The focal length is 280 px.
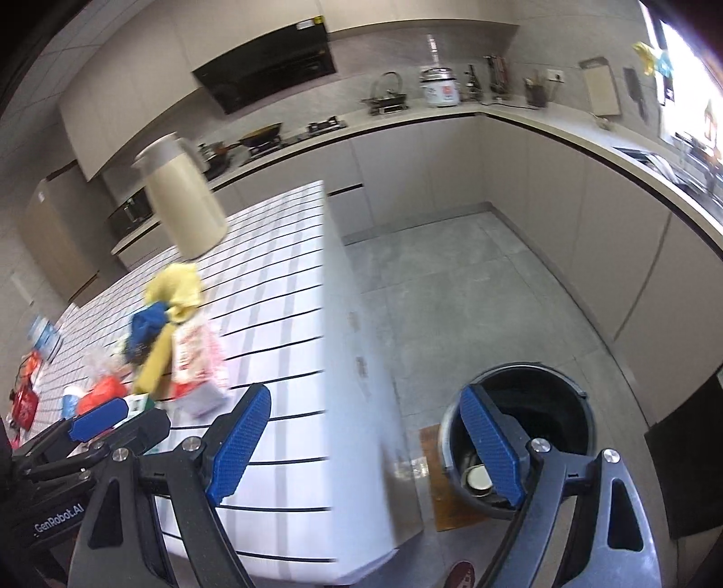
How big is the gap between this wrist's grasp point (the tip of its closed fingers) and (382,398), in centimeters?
50.7

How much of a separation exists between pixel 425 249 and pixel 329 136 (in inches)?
37.15

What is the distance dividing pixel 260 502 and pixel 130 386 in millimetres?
301

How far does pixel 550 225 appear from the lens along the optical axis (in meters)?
1.154

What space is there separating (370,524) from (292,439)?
0.461 ft

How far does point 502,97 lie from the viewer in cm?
147.9

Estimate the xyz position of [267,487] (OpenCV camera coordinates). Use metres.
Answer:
(-0.071, 0.131, 0.167)

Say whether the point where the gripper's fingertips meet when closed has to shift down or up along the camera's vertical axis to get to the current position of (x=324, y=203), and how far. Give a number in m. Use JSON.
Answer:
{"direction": "up", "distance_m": 0.247}

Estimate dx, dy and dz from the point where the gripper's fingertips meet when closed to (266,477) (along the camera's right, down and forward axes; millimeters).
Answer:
(-74, 89, 44)

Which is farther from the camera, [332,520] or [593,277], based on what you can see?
[593,277]

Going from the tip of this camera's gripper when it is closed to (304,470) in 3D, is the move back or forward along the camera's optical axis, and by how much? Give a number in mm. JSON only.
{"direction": "forward", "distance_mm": 44}

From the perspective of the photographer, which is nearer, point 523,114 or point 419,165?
point 523,114

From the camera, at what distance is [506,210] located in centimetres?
157.9

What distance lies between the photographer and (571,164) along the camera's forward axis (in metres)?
0.803

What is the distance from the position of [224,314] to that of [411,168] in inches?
64.69

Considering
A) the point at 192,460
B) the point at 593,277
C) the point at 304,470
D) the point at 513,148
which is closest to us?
the point at 192,460

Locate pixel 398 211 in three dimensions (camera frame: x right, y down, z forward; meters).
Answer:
(0.244, -0.693, 1.828)

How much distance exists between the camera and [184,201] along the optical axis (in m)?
0.418

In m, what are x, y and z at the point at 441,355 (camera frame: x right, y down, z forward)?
(0.351, 0.199, 1.203)

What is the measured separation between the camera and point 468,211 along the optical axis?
1.869 meters

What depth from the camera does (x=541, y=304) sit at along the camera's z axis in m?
1.218

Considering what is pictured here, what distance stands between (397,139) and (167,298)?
158.4 centimetres

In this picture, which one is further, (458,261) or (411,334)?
(458,261)

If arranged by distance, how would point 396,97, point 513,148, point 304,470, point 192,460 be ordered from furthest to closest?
point 396,97, point 513,148, point 304,470, point 192,460

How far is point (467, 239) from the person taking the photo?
171.7 cm

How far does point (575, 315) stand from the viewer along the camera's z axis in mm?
1110

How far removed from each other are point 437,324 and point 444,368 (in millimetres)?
255
